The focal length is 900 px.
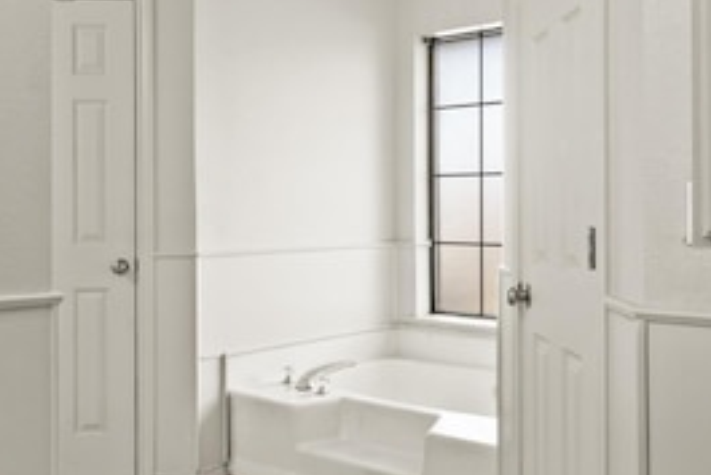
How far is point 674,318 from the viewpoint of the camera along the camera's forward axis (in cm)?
168

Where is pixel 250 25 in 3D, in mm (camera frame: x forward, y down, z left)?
(4134, -983, 483)

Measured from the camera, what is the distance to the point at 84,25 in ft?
12.6

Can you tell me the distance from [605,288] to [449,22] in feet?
9.78

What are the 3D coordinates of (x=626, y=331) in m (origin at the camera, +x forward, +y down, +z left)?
(1.81, 0.19, -0.54)

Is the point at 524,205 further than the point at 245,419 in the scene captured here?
No

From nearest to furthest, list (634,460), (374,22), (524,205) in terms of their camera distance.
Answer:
(634,460), (524,205), (374,22)

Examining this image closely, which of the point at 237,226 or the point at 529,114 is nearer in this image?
the point at 529,114

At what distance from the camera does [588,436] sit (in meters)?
2.07

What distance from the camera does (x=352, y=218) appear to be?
468 cm

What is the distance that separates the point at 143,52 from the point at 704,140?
118 inches

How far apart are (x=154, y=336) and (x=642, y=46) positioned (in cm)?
271

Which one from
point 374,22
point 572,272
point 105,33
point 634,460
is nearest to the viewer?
point 634,460

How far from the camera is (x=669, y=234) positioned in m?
1.71

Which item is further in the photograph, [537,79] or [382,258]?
[382,258]

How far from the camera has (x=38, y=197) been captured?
188cm

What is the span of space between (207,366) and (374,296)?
1.13 m

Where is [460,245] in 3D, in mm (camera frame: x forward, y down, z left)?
(4844, 38, -563)

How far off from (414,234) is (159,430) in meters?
1.71

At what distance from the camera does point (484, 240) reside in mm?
4752

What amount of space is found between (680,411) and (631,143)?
528 millimetres

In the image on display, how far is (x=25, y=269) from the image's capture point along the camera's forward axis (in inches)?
73.6

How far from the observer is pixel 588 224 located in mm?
2082
